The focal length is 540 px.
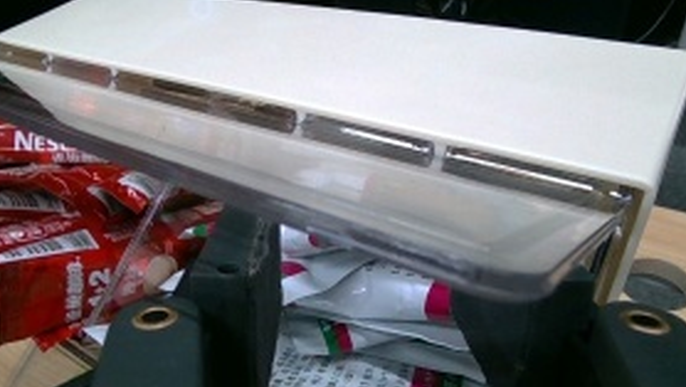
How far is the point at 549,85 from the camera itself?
0.147 meters

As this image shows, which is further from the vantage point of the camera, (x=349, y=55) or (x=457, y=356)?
(x=349, y=55)

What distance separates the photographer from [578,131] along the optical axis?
12.9cm

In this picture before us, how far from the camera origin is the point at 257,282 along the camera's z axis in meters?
0.078

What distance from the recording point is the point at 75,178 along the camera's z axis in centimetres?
17.7

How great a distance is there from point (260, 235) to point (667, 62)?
0.126m

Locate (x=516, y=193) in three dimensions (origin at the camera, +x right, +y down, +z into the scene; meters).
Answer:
(0.039, 0.000, 0.124)

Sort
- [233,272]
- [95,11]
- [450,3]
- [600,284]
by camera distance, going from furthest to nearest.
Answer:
[450,3] → [95,11] → [600,284] → [233,272]

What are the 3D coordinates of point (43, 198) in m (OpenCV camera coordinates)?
(-0.114, 0.002, 0.200)

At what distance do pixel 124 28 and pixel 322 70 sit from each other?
0.106 meters

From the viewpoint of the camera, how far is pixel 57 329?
0.164 m

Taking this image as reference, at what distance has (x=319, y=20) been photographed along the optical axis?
0.202 m

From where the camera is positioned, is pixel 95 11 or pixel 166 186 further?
pixel 95 11

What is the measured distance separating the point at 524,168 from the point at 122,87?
151mm

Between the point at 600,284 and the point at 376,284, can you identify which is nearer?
the point at 600,284

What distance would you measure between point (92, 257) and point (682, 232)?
1.416 feet

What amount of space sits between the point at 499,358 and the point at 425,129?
0.069 meters

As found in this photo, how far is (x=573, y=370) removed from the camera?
76mm

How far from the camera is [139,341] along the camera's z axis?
6.5cm

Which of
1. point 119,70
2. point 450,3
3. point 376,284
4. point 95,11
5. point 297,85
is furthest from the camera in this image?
point 450,3

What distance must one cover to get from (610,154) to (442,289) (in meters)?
0.050

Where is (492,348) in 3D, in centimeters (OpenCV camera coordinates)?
(2.4, 2.5, 8.8)

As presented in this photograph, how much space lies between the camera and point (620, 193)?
11.6 centimetres
